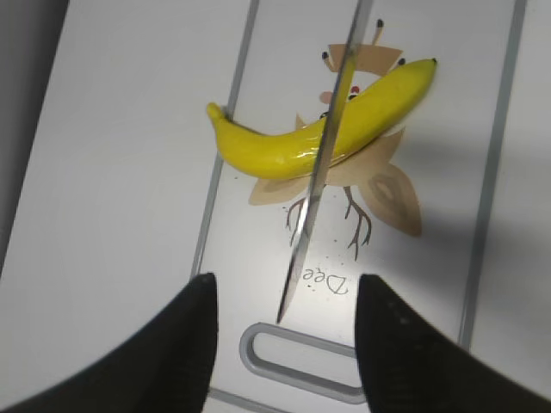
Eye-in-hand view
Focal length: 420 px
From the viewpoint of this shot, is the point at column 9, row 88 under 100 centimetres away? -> Yep.
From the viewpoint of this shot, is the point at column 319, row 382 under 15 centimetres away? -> Nope.
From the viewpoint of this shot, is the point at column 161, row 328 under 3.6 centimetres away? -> Nope.
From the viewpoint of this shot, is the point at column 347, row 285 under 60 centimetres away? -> Yep.
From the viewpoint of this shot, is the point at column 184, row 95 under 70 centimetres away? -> Yep.
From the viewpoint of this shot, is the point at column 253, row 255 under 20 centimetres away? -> Nope.
